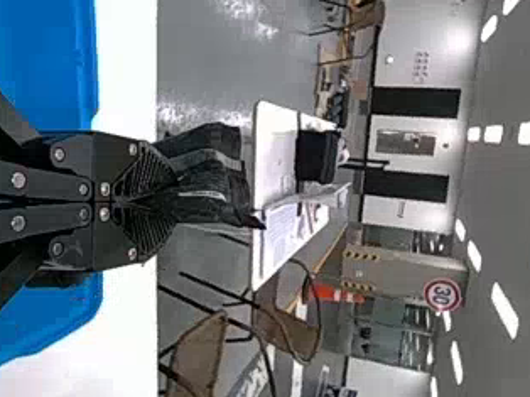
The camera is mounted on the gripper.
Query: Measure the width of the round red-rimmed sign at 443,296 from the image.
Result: 0.48 m
